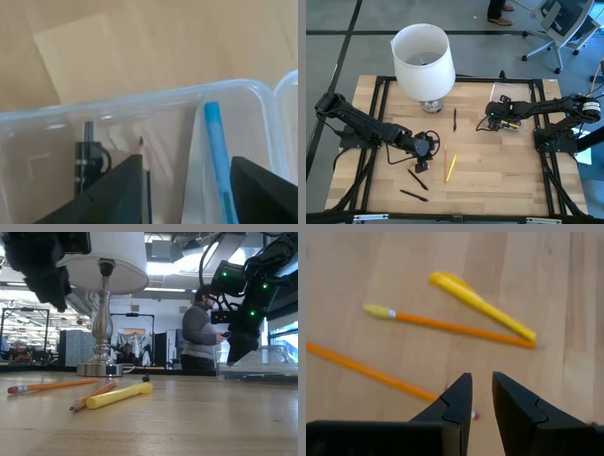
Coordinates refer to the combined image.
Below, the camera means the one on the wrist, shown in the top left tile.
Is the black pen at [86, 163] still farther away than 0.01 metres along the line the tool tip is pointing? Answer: yes
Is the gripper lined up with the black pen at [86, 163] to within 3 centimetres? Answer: no
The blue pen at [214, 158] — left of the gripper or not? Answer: no
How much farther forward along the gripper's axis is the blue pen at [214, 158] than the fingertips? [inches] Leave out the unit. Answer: 1.7
